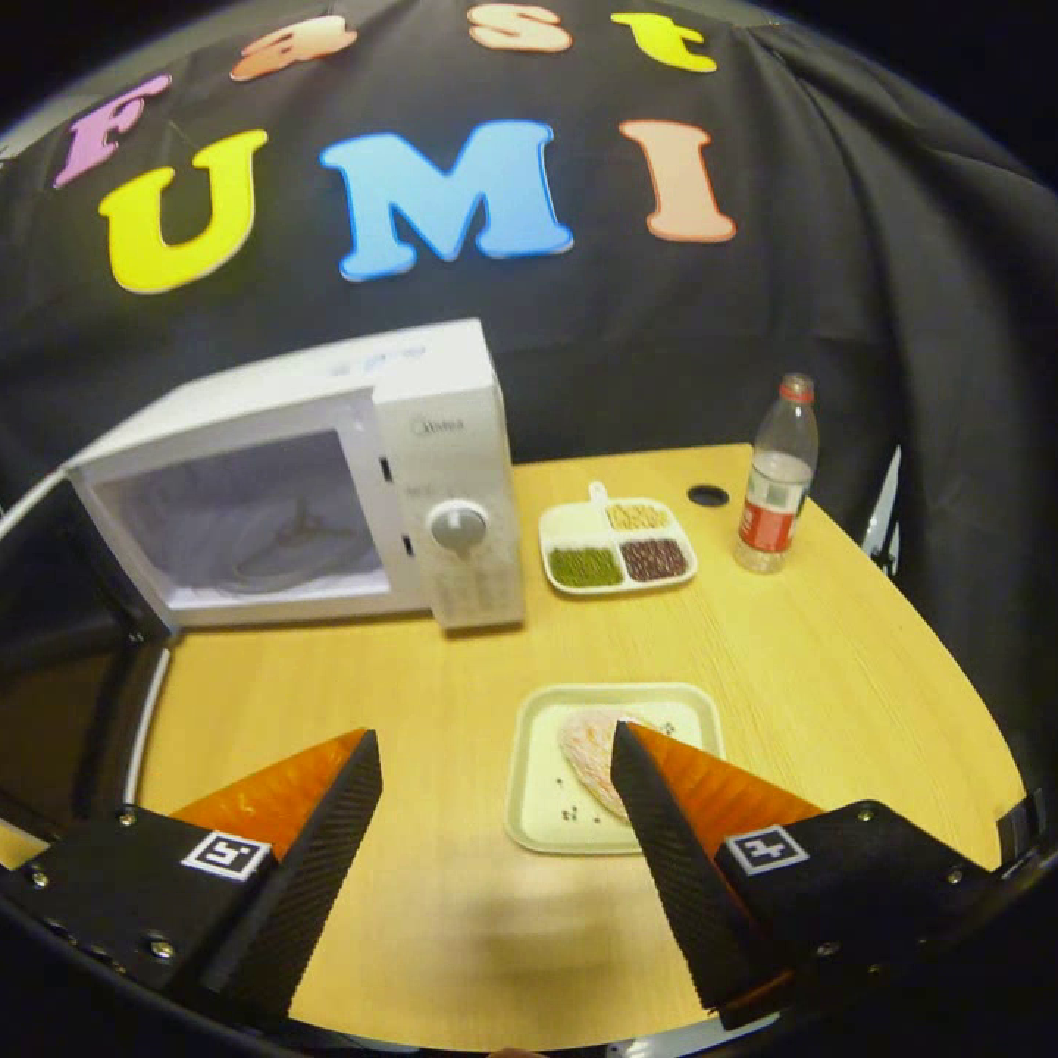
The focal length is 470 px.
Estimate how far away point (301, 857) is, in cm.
7.1
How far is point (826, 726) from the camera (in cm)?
28.5
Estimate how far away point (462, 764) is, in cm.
31.8
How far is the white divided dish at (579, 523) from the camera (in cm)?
54.0
